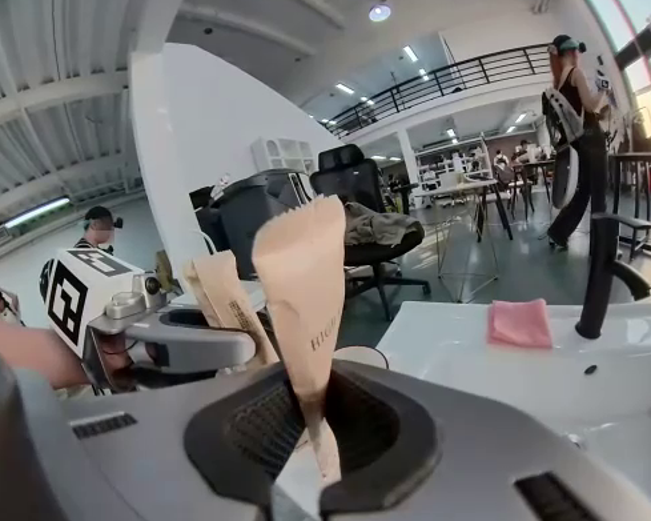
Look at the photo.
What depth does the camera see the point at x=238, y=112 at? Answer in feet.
7.7 ft.
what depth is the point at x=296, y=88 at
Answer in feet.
14.3 ft.
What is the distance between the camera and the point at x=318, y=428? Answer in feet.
0.3 ft.
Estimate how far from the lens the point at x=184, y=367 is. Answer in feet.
0.4 ft.
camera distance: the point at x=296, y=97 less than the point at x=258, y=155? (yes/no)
No.
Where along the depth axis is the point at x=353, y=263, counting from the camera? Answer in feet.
3.8 ft.
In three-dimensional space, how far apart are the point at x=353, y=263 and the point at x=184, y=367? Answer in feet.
3.5 ft.
